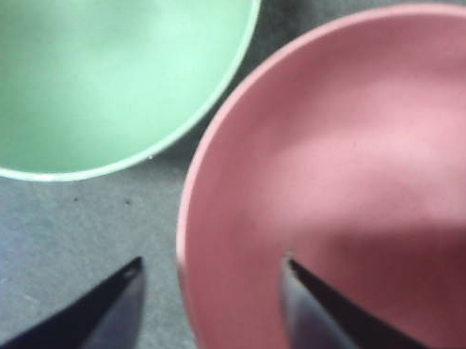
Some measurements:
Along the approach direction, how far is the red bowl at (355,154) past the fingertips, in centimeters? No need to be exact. 8
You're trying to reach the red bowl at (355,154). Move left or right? right
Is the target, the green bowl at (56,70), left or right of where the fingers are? left
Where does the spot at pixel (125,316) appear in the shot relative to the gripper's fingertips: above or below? below
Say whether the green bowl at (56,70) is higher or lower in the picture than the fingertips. higher
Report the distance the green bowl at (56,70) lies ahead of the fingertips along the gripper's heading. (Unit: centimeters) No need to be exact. 10
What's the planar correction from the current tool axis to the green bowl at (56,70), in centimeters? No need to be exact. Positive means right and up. -8, 5
